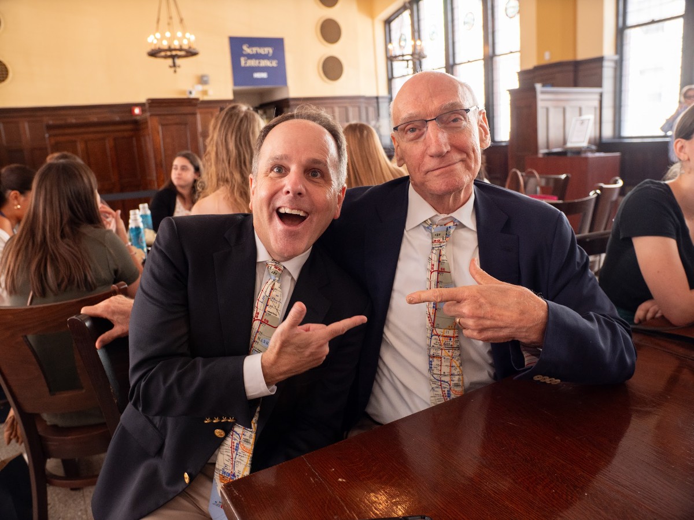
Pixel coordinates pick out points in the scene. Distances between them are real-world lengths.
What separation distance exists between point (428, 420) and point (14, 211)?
3.02 m

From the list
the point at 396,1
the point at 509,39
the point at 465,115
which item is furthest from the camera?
the point at 396,1

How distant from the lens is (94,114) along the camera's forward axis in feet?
34.2

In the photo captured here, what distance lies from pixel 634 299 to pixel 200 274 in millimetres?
1512

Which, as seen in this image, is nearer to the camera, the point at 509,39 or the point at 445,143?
the point at 445,143

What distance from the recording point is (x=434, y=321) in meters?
1.38

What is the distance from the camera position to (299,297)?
4.39ft

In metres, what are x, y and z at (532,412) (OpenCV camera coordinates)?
(0.38, 0.32, 1.05)

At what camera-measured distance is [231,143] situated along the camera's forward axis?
2.73 m

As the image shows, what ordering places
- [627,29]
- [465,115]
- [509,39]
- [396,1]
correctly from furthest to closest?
[396,1], [509,39], [627,29], [465,115]

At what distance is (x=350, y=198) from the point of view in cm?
165

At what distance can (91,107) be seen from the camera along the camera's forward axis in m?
10.4

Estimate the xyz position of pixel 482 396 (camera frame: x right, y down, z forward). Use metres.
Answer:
(0.30, 0.31, 1.13)

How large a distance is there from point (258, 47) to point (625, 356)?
1212 cm

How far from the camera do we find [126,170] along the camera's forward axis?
10.0 m

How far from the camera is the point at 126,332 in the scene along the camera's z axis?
1.41 metres

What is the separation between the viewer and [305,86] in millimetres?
12461

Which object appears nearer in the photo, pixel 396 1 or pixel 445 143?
pixel 445 143

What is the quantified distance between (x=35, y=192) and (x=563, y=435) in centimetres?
212

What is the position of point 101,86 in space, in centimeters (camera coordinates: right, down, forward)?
(-504, -356, 1041)

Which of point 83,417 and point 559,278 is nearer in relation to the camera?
point 559,278

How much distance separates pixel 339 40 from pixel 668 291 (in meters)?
12.6

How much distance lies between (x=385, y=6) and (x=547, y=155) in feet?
23.4
